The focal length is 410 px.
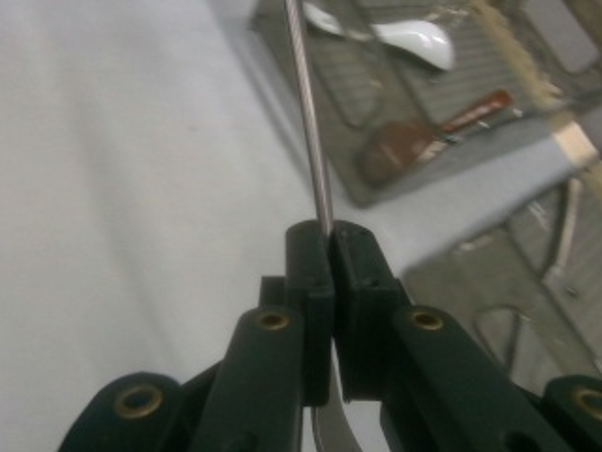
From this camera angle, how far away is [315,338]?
7.5 centimetres

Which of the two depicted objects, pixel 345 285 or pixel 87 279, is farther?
pixel 87 279

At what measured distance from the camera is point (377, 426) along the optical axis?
0.649ft

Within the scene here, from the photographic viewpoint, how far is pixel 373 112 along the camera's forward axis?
0.672ft

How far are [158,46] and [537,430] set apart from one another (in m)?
0.248

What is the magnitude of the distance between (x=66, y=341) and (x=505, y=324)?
0.189m

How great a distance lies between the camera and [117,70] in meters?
0.214

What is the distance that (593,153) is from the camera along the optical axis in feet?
1.227

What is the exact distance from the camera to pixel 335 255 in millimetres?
91

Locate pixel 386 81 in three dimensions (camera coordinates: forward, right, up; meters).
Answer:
(0.190, 0.039, 0.067)

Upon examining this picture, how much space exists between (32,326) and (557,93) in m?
0.422

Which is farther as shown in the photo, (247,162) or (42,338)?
(247,162)

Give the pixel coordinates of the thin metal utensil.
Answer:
(307, 123)

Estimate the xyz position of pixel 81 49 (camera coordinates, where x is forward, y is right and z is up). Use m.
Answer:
(0.210, -0.115, 0.092)

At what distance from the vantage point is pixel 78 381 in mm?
155

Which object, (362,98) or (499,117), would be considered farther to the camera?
(499,117)

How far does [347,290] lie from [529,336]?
5.66 inches

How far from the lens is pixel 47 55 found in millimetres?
201
